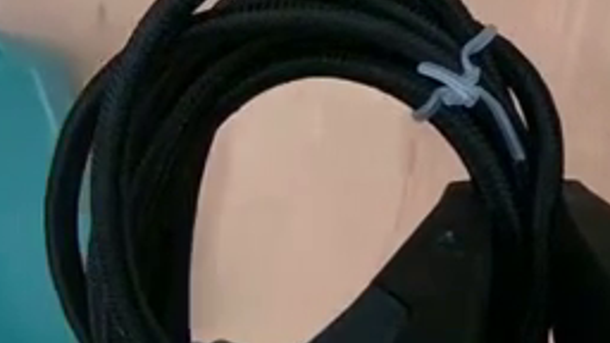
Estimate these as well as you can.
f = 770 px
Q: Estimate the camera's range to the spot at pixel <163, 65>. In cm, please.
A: I'd estimate 11.5 centimeters.
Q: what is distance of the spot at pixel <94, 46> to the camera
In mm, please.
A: About 437 millimeters from the camera.
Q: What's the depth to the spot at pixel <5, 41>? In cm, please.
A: It's roughly 38.1 centimeters from the lens.
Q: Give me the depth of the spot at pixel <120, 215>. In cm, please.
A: Depth: 11.8 centimeters.
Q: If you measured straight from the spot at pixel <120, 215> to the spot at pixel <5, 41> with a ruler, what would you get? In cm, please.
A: About 29.2 centimeters, straight-line.
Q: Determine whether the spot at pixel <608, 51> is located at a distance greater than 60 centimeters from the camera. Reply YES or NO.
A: NO.
